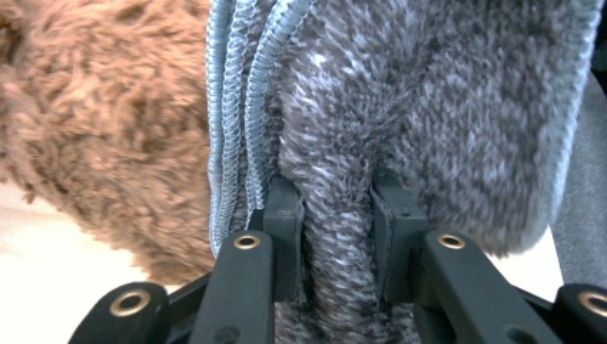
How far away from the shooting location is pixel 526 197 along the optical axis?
0.087 m

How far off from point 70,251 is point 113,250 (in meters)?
0.023

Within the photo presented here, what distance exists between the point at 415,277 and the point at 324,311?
0.026 m

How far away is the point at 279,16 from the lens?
0.077 m

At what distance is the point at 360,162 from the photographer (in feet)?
0.275

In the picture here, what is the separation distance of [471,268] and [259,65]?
67 millimetres

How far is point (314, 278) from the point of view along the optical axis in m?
0.081

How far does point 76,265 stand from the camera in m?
0.173

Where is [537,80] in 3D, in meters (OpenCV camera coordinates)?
(0.061, -0.024, 0.080)

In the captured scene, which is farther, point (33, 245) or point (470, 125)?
point (33, 245)

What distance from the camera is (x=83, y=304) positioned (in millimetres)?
165

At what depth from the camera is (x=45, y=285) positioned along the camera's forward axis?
167mm

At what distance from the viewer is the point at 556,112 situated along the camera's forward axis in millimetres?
79

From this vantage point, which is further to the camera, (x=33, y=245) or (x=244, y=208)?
(x=33, y=245)

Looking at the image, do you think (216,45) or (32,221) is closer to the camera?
(216,45)

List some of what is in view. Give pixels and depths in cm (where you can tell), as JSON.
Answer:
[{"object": "grey cloth", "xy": [400, 108], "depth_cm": 8.6}, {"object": "brown cloth", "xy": [108, 108]}]

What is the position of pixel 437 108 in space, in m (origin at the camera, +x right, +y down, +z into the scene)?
(0.038, -0.018, 0.089)
